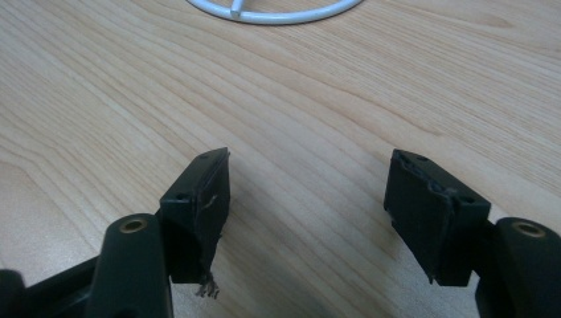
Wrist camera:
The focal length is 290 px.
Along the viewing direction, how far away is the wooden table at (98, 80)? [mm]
Around 142 millimeters.
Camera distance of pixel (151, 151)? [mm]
Somewhere near 121 millimeters.
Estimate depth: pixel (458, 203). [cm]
Somewhere near 6.4 centimeters.
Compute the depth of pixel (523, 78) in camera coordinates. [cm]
Roughly 14.2 centimeters.
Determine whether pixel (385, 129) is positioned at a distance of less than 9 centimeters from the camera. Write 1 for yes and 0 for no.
0
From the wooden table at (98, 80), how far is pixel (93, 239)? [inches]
That's roughly 3.2 inches.
